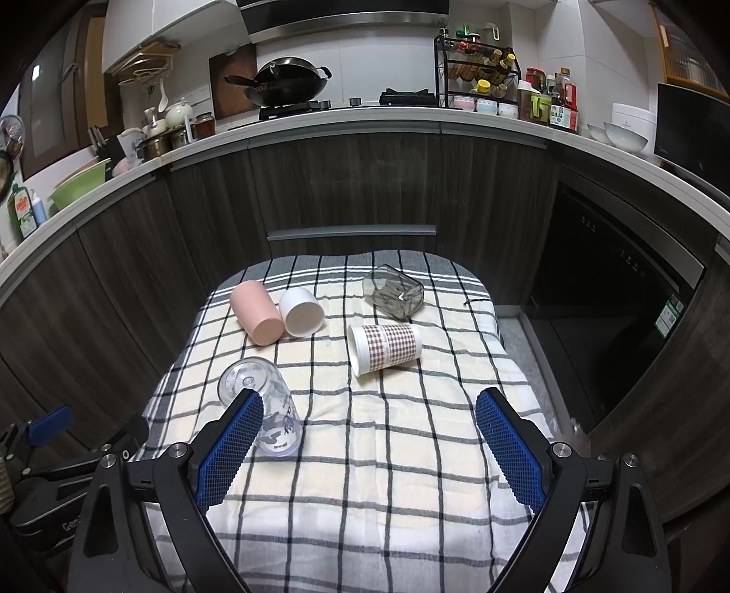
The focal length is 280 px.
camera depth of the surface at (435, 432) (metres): 0.318
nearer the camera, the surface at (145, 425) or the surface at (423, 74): surface at (145, 425)
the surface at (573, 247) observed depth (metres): 0.657
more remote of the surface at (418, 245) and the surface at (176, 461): surface at (418, 245)
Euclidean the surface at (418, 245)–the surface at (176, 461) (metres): 0.942
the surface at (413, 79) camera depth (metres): 0.957
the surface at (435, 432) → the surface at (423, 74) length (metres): 1.406
